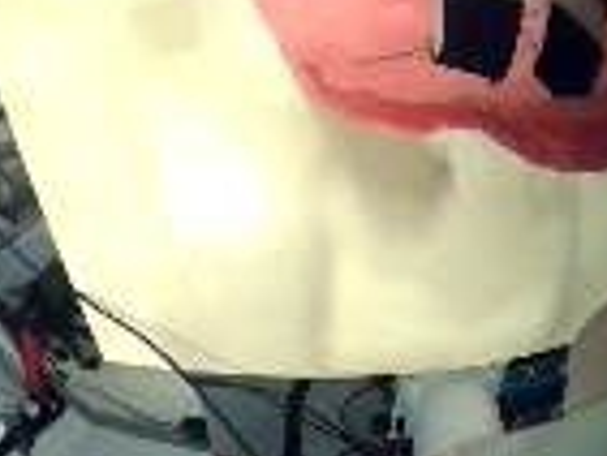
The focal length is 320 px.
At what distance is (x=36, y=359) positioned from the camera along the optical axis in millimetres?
745

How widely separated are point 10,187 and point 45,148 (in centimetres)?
110.2

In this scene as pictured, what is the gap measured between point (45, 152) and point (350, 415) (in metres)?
0.578

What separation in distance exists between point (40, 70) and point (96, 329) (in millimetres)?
329

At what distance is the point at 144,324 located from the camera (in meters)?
0.334

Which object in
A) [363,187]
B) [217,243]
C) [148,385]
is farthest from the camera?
[148,385]

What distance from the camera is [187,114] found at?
0.250 m

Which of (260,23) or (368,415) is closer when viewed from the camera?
(260,23)

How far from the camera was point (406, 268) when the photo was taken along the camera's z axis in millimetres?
290

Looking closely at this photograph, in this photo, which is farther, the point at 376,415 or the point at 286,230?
the point at 376,415

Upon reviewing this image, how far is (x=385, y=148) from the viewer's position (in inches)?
10.16

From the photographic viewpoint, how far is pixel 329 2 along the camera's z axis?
0.195 metres

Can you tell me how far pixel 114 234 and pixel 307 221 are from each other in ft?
0.635

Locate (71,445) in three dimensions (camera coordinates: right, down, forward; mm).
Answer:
(-1228, 1398, 1370)

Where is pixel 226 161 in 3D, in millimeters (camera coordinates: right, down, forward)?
(-60, -55, 265)

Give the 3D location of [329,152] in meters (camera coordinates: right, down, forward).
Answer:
(0.021, -0.056, 0.260)

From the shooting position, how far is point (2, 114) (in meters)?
0.745

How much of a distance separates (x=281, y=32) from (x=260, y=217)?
5.67 inches

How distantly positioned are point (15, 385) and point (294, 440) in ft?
3.242

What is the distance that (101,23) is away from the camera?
0.219 meters

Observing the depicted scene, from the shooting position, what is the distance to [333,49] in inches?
8.09

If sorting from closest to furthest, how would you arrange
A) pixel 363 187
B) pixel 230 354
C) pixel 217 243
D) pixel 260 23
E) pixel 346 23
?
pixel 346 23
pixel 260 23
pixel 363 187
pixel 217 243
pixel 230 354
